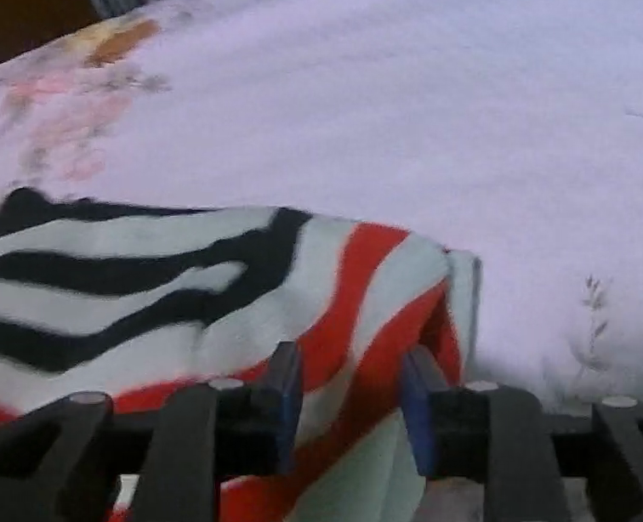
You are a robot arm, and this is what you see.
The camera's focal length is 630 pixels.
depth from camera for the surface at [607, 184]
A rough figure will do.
Roughly 21 cm.

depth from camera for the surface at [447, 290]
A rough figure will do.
Roughly 20 cm.

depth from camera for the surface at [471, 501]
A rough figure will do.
Roughly 17 cm.

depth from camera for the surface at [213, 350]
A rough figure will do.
Roughly 20 cm.

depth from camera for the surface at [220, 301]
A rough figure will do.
Roughly 21 cm.

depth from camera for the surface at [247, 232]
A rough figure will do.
Roughly 23 cm.

